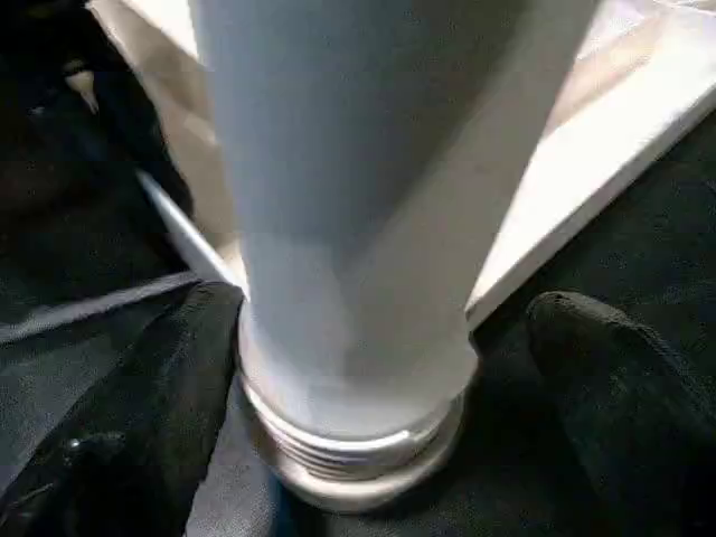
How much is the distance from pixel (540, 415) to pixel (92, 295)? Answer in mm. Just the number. 163
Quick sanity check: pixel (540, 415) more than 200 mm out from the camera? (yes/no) No.
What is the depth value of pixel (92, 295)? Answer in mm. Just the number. 154
